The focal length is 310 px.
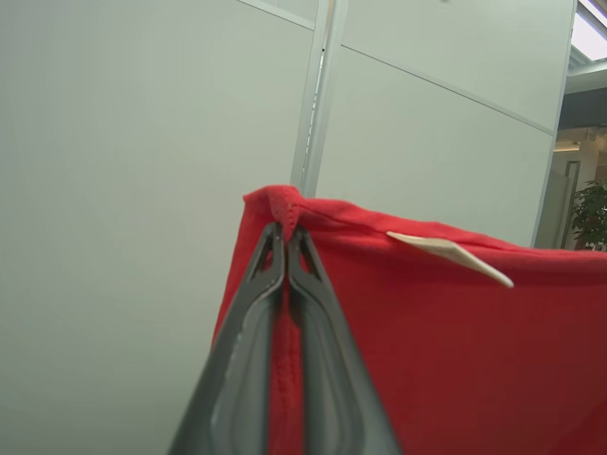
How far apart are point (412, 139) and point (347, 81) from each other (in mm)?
231

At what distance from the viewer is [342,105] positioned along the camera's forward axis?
69.0cm

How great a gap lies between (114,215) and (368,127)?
577 millimetres

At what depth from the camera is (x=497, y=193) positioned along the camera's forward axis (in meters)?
0.971

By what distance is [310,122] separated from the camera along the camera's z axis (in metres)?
0.675

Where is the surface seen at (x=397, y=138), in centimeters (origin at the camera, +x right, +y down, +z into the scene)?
(23.0, -22.1, 77.3)

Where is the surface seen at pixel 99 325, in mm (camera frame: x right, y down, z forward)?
(-382, 186, 543)

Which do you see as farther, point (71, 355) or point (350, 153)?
point (350, 153)

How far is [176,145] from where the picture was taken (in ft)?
1.828

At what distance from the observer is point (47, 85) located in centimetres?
44.2

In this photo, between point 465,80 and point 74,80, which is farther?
point 465,80

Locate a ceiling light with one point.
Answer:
[590,40]

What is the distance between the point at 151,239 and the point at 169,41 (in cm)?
36.7

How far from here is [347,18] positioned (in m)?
0.654

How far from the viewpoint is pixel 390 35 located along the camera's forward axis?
0.710 meters

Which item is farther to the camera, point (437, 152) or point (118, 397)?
point (437, 152)

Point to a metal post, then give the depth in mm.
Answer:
(315, 94), 670 mm

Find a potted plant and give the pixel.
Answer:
(592,215)

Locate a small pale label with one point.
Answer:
(448,256)

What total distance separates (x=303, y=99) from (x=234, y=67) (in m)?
0.162

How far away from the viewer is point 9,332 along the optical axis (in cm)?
47.2
